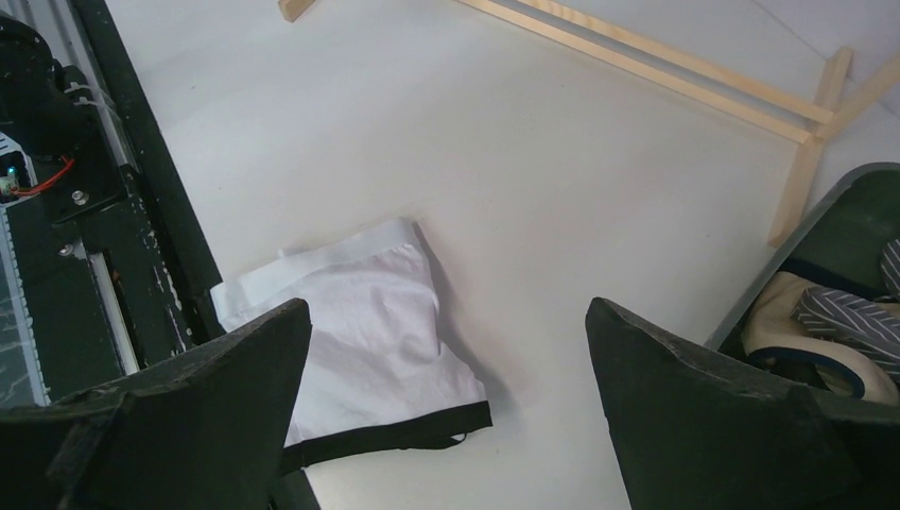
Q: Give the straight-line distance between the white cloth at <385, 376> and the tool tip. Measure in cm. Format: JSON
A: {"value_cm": 20.8}
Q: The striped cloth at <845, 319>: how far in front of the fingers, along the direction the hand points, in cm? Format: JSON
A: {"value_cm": 9.1}
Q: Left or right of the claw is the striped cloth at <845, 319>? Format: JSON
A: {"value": "right"}
